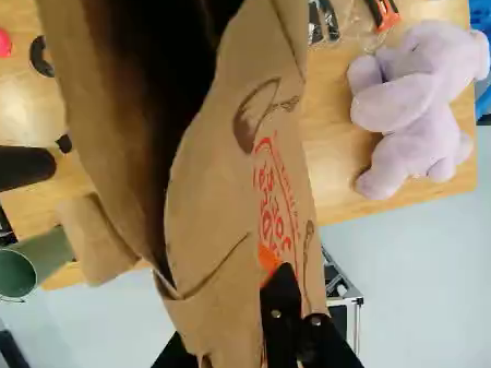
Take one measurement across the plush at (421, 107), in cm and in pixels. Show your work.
Actual span ~ 24.6 cm
Edges: (415, 25), (426, 175)
Apparent span = sqrt((426 - 415)**2 + (175 - 25)**2) = 150 px
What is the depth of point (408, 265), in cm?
141.9
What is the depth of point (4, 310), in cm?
140.7
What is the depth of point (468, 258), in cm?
142.3
